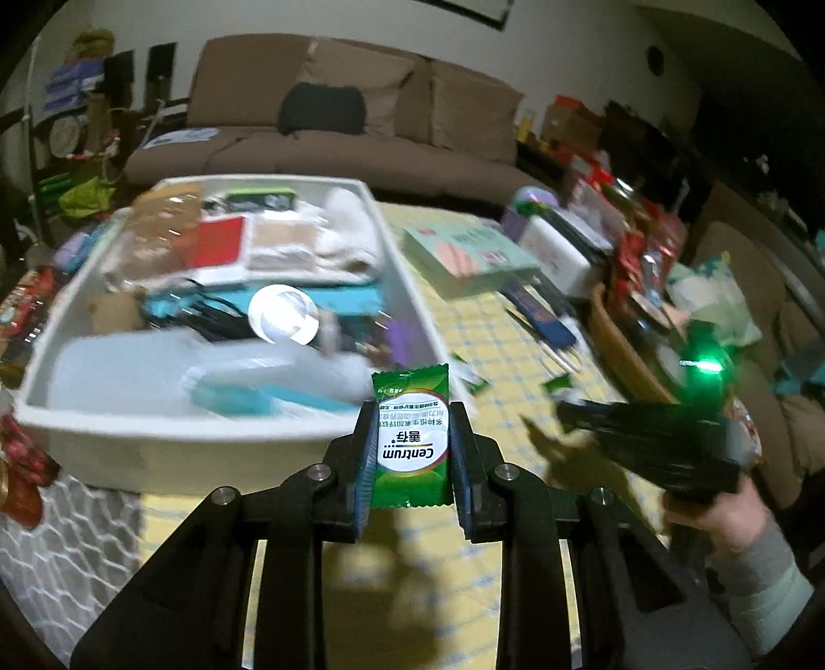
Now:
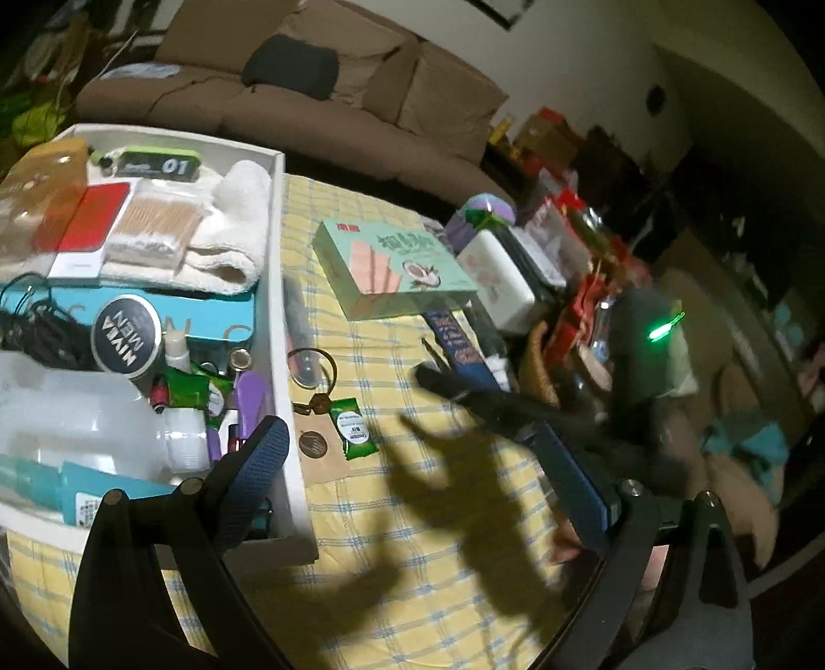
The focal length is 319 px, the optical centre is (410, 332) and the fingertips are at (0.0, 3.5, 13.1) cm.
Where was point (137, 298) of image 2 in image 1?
[290, 288]
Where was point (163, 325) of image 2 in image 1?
[316, 305]
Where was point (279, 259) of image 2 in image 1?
[396, 251]
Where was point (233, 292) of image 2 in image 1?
[361, 281]
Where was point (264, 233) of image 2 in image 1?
[375, 236]
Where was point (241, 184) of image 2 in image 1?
[342, 205]
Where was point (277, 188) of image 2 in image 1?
[371, 205]
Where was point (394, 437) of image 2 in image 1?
[500, 378]
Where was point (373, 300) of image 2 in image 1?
[462, 281]
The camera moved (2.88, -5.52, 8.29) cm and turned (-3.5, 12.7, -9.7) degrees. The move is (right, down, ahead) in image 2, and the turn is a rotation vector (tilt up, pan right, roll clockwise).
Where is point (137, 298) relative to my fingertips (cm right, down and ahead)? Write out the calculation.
Same point in image 1: (290, 288)
Lens distortion: too large to triangulate
Estimated depth ≈ 15.5 cm
Right of the camera ≈ -18.4 cm
Down from the camera ≈ -2.3 cm
Offset = (right, down, depth) - fingertips = (-18.4, -2.3, 15.5) - (0.0, 3.5, 13.1) = (-18.4, -5.8, 2.4) cm
If I closed now, would that point be between the fingertips? no
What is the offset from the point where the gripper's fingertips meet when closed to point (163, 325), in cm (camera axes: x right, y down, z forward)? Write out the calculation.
Same point in image 1: (316, 305)
Lens distortion: too large to triangulate
Estimated depth ≈ 17.4 cm
Right of the camera ≈ -17.3 cm
Down from the camera ≈ -0.5 cm
Offset = (right, down, depth) - fingertips = (-17.3, -0.5, 17.4) - (0.0, 3.5, 13.1) = (-17.3, -4.0, 4.3) cm
If I closed now, would that point be between the fingertips? no
